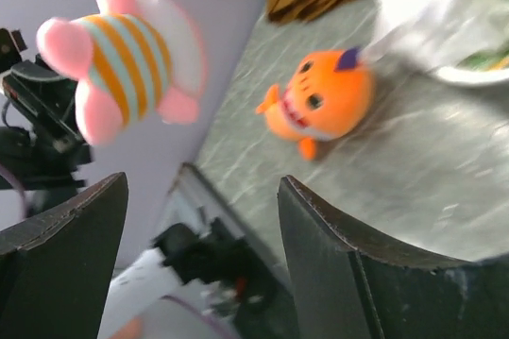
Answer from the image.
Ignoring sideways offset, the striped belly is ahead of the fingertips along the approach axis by 140 mm.
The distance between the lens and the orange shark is 460 mm.
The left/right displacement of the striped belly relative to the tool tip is 57 mm to the left.
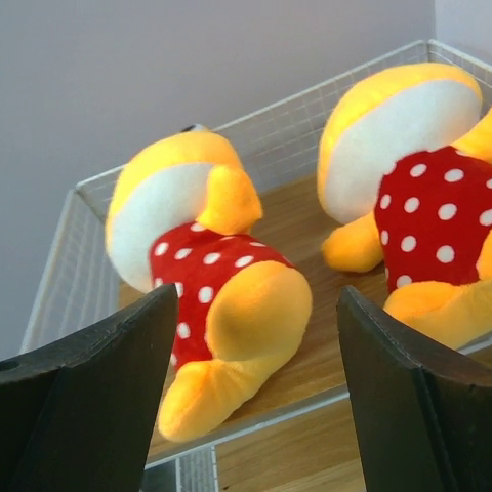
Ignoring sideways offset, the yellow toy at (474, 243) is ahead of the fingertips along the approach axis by 29 mm.
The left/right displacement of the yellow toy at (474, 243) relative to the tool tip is 92 mm to the right.
